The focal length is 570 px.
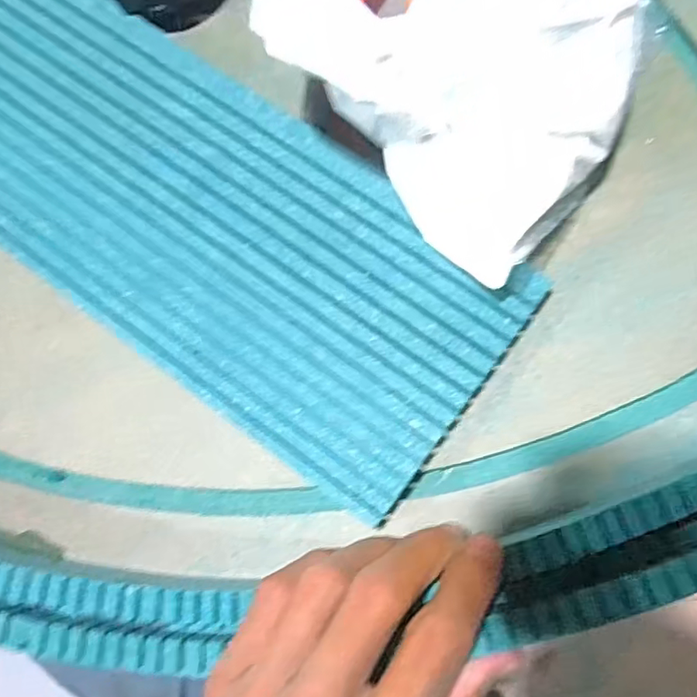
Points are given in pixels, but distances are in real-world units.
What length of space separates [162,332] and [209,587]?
0.111m

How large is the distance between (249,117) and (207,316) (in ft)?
0.306

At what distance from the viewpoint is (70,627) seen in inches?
8.40

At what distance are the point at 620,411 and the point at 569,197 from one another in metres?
0.090

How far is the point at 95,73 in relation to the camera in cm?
29.4

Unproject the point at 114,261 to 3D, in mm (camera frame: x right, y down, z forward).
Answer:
(-104, -36, 267)

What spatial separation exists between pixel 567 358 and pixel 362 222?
10.5cm

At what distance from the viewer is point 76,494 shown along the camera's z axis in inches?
10.11

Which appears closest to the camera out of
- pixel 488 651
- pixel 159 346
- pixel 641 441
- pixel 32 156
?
pixel 488 651

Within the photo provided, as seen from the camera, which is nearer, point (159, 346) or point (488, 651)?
point (488, 651)

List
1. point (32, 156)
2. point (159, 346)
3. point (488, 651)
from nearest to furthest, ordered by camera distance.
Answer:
point (488, 651)
point (159, 346)
point (32, 156)

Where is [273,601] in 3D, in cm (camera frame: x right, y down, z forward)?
(-2.5, 8.6, 18.3)

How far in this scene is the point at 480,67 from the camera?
21.6 centimetres

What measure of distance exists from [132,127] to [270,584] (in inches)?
8.54

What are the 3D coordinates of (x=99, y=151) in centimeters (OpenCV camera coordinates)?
(-11.4, -8.7, 28.2)

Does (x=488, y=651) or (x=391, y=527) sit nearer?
(x=488, y=651)

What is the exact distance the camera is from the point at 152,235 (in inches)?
10.50

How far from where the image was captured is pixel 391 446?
22.9 cm

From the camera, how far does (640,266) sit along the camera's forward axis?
0.812 feet

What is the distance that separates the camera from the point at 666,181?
0.255 m

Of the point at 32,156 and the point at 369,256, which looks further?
the point at 32,156

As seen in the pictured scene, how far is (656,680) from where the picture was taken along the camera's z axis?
50.3cm

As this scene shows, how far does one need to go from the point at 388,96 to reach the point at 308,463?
140 mm
